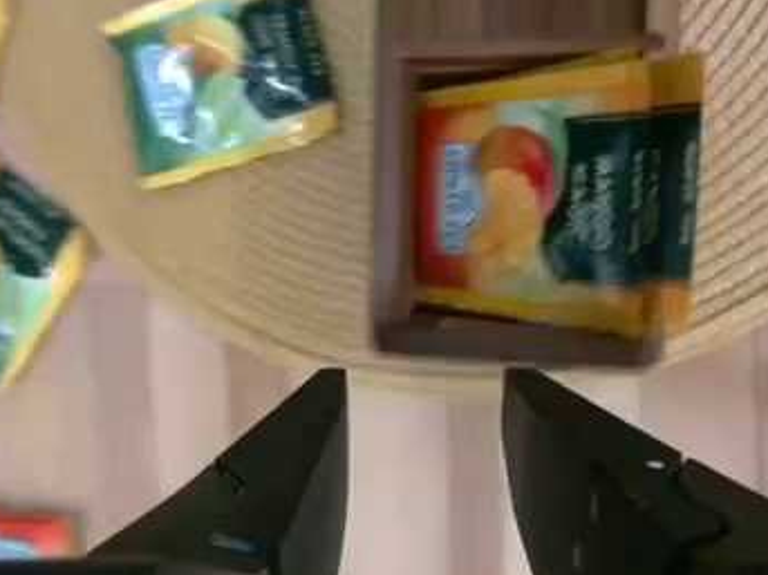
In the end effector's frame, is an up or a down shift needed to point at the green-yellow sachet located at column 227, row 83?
up

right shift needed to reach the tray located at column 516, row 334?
yes

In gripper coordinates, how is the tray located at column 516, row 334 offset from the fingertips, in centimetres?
right by 2.7 centimetres, down by 2.2 centimetres, forward by 7.5 centimetres

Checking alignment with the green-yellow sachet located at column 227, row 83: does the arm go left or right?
left

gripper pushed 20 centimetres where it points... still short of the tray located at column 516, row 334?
no

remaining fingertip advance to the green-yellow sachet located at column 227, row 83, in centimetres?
17.0 centimetres

